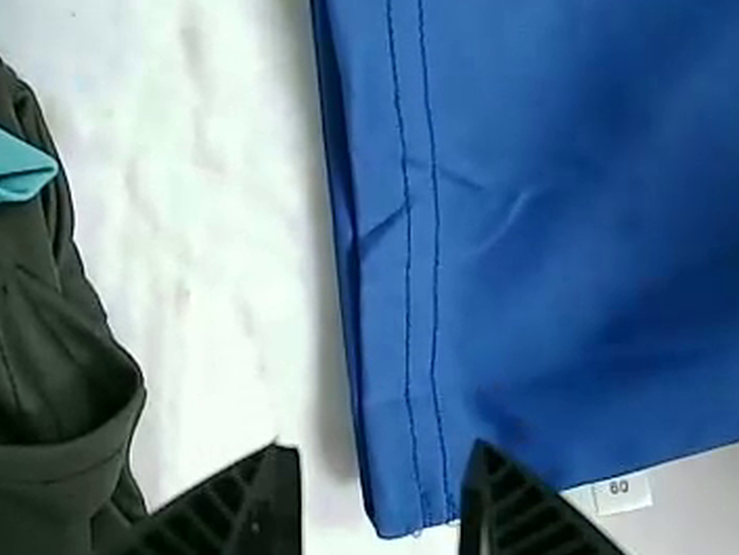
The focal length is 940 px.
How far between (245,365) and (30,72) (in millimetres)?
87

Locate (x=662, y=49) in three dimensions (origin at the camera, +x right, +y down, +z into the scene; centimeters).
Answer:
(6.6, -5.1, 22.1)

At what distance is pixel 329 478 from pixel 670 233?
0.107m

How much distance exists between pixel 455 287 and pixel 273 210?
49 millimetres

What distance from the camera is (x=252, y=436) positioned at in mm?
247

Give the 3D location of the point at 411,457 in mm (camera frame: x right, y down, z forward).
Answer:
(10, 44, 229)

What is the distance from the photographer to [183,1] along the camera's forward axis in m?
0.221

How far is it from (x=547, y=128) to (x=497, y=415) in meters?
0.070

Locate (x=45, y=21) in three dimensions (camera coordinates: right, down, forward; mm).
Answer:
(-75, -59, 222)

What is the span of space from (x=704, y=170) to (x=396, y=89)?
75 millimetres

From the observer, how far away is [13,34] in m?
0.222

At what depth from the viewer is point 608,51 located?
221 mm

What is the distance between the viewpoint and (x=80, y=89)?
0.740 ft

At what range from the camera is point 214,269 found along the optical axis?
23.6 cm

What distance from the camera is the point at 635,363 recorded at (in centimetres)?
23.2

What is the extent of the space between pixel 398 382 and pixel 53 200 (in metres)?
0.092

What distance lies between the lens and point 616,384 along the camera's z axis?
231 mm

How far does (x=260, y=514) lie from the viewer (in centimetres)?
11.7
